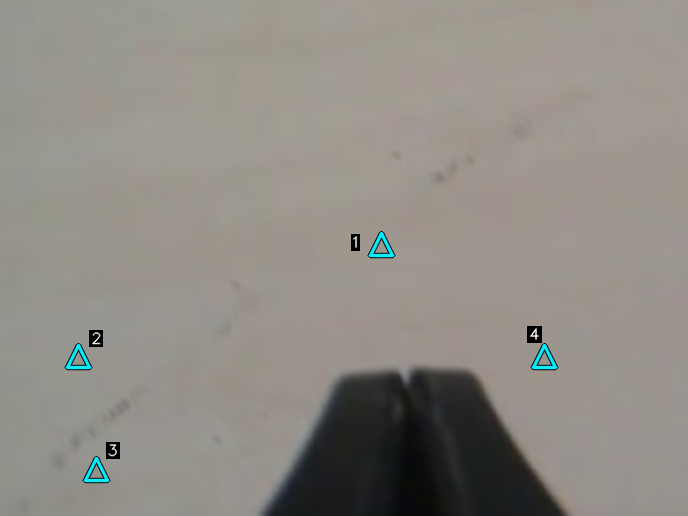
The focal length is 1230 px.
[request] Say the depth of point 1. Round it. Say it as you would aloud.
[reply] thirty-five centimetres
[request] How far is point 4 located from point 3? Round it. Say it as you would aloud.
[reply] eleven centimetres
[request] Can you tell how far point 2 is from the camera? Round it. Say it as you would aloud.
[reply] thirty-four centimetres
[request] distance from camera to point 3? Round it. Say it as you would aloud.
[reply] thirty-two centimetres
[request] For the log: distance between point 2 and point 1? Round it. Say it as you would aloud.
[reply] nine centimetres
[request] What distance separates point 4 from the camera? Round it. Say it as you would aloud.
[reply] thirty-one centimetres
